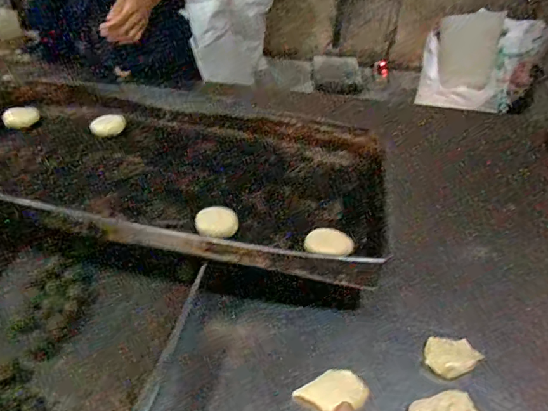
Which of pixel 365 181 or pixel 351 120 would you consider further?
pixel 351 120

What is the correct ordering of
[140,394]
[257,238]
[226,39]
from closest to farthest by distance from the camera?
[140,394]
[257,238]
[226,39]

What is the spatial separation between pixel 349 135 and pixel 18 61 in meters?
0.944

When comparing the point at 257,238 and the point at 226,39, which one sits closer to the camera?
the point at 257,238

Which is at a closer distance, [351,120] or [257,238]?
[257,238]

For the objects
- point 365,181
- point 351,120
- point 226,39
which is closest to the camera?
point 365,181

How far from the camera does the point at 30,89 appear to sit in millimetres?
921

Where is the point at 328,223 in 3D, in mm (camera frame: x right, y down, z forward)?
(92, 32, 757)

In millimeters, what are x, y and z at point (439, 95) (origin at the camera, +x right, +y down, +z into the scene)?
(798, -527, 2256)

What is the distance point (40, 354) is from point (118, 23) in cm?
77.5

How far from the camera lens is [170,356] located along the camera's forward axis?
57.0 centimetres

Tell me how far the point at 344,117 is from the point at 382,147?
11.1 cm

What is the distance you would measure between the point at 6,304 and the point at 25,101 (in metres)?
0.497

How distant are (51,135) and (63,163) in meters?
0.125

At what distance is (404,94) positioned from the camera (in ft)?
7.850

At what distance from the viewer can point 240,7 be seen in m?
2.646

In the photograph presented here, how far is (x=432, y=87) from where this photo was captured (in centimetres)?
229.0

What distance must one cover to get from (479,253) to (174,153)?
53.9 cm

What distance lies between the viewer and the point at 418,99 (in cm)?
242.2

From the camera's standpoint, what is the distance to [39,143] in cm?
86.0

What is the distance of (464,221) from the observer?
2.127ft

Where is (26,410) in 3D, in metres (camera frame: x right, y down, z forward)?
(-0.300, 0.249, 0.500)

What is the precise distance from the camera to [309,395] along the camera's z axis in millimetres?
544
